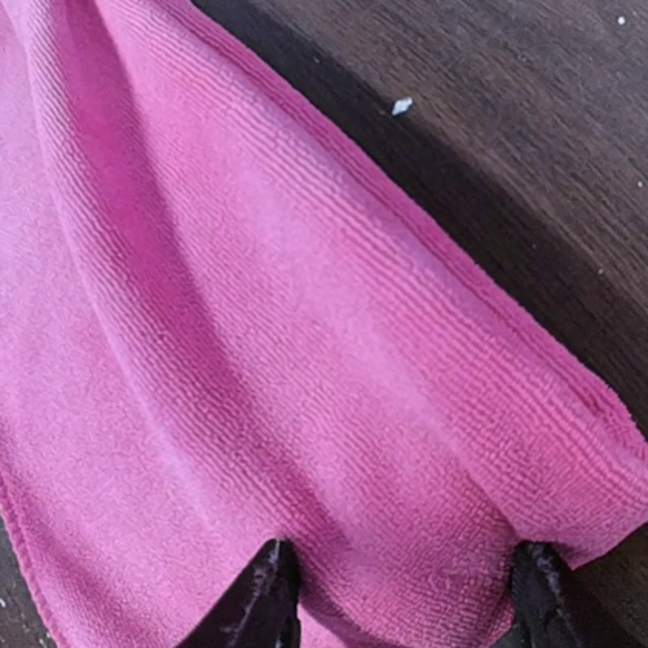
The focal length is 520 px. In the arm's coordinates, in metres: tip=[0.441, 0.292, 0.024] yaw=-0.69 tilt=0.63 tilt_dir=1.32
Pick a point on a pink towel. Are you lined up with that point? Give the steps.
Pink towel: pixel (222, 347)
Where the gripper would land if lowered vertically: (404, 563)
Gap right in the image ≈ -0.035 m
Gap up in the image ≈ 0.042 m
Image right, in the arm's axes = (cos(yaw), sin(yaw)) = (cos(-0.69), sin(-0.69)) = (0.771, -0.637)
Image up, in the arm's axes = (-sin(yaw), cos(yaw)) = (0.637, 0.771)
Move = gap right × image right + gap up × image up = -0.035 × (0.771, -0.637) + 0.042 × (0.637, 0.771) = (0.000, 0.055) m
Goal = tip + move = (0.441, 0.292) + (0.000, 0.055) = (0.441, 0.347) m
Distance to move = √(0.000² + 0.055²) = 0.055 m
Lined up (within 0.02 m)? 0.055 ≥ 0.02, so no
